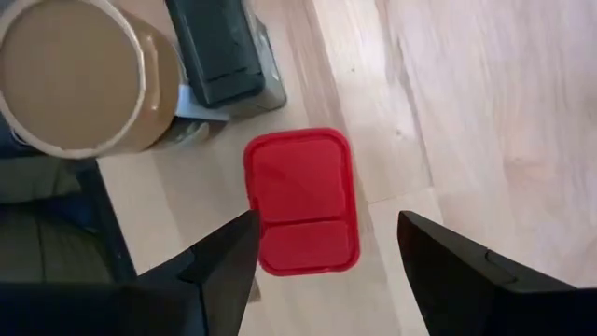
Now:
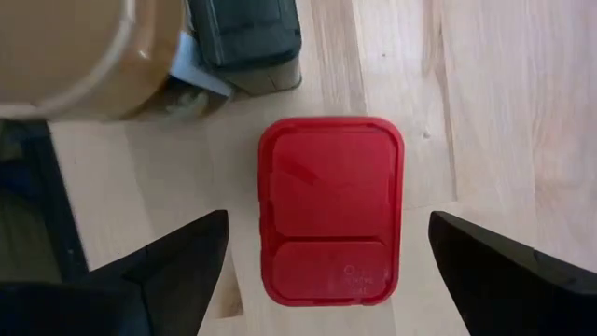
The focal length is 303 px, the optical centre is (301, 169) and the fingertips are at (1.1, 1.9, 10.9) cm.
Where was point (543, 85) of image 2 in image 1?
[496, 77]
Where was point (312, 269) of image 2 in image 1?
[291, 246]
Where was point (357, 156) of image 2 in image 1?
[315, 157]
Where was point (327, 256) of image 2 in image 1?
[302, 235]
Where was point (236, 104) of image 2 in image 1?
[236, 125]
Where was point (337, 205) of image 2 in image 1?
[304, 196]
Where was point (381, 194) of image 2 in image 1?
[336, 184]
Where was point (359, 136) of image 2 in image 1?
[315, 142]
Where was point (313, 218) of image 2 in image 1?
[289, 207]
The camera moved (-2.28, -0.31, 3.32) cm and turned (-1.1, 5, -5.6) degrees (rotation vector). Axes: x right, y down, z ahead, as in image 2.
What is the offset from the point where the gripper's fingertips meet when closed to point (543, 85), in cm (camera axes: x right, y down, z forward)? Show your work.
Same point in image 1: (496, 77)
Lens distortion: small
Without the rotation = (496, 77) rotated by (1.1, -5, 5.6) degrees = (469, 93)
Parallax in x = 469 - 543 = -74 px
Pixels from centre = 469 - 301 = 168 px
Depth = (focal length × move right - pixels from centre × move ahead) / parallax = (303 × (-2.28) - 168 × 3.32) / (-74) = (-690.84 - 557.76) / (-74) = -1248.6 / (-74) = 16.9 cm
Right of the camera ≈ 13.7 cm
Down from the camera ≈ -4.8 cm
From the fingertips = (right, down, depth) - fingertips = (13.7, -4.8, 16.9) - (1.1, 1.9, 10.9) = (12.6, -6.7, 6.0) cm
Would the fingertips close on that exact spot? no
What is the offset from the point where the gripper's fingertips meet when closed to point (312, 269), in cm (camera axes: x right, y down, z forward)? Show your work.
Same point in image 1: (291, 246)
Lens distortion: small
Without the rotation = (291, 246) rotated by (1.1, -5, 5.6) degrees = (257, 238)
Parallax in x = 257 - 312 = -55 px
Pixels from centre = 257 - 301 = -44 px
Depth = (focal length × move right - pixels from centre × move ahead) / parallax = (303 × (-2.28) - (-44) × 3.32) / (-55) = (-690.84 - (-146.08)) / (-55) = -544.76 / (-55) = 9.9 cm
Right of the camera = (x - centre x) × depth / focal length = (312 - 301) × 9.9 / 303 = 0.4 cm
Down from the camera = (y - centre y) × depth / focal length = (269 - 169) × 9.9 / 303 = 3.3 cm
From the fingertips = (right, down, depth) - fingertips = (0.4, 3.3, 9.9) - (1.1, 1.9, 10.9) = (-0.7, 1.4, -1.0) cm
Would the fingertips close on that exact spot? yes
